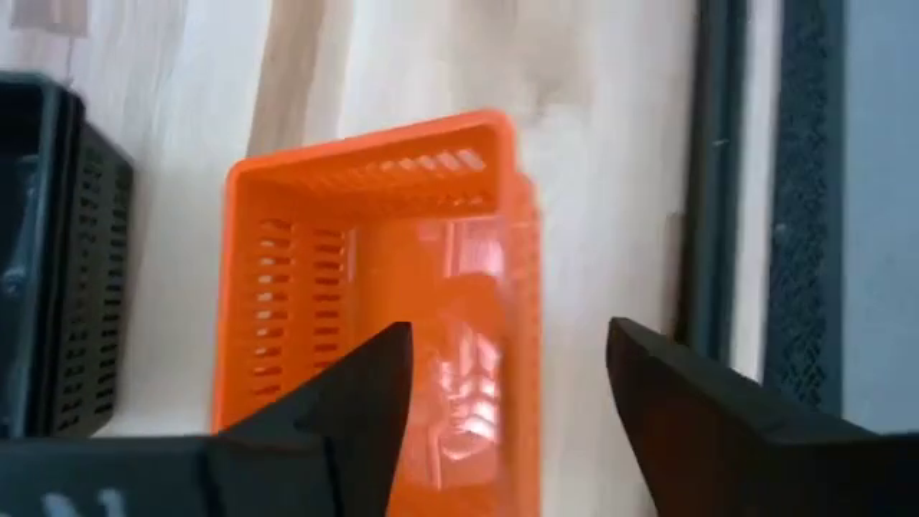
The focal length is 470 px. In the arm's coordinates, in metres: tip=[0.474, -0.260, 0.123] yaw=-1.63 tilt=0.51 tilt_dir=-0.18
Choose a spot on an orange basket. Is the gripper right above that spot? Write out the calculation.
Orange basket: pixel (381, 230)
Going straight down, the gripper lands at: (464, 335)
Gap right in the picture ≈ -0.041 m
Gap up in the picture ≈ 0.048 m
Picture right, in the arm's axes = (cos(yaw), sin(yaw)) = (cos(-1.63), sin(-1.63)) = (-0.059, -0.998)
Picture up, in the arm's axes = (-sin(yaw), cos(yaw)) = (0.998, -0.059)
Move = gap right × picture right + gap up × picture up = -0.041 × (-0.059, -0.998) + 0.048 × (0.998, -0.059) = (0.050, 0.038) m
Target = tip + move = (0.474, -0.260) + (0.050, 0.038) = (0.524, -0.222) m
Length of the move = √(0.050² + 0.038²) = 0.063 m
Lined up (within 0.02 m)? 0.063 ≥ 0.02, so no
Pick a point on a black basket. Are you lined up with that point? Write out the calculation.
Black basket: pixel (65, 173)
Going straight down, the gripper lands at: (464, 335)
Gap right in the picture ≈ -0.158 m
Gap up in the picture ≈ 0.061 m
Picture right, in the arm's axes = (cos(yaw), sin(yaw)) = (cos(-1.63), sin(-1.63)) = (-0.059, -0.998)
Picture up, in the arm's axes = (-sin(yaw), cos(yaw)) = (0.998, -0.059)
Move = gap right × picture right + gap up × picture up = -0.158 × (-0.059, -0.998) + 0.061 × (0.998, -0.059) = (0.070, 0.154) m
Target = tip + move = (0.474, -0.260) + (0.070, 0.154) = (0.544, -0.106) m
Length of the move = √(0.070² + 0.154²) = 0.169 m
Lined up (within 0.02 m)? 0.169 ≥ 0.02, so no
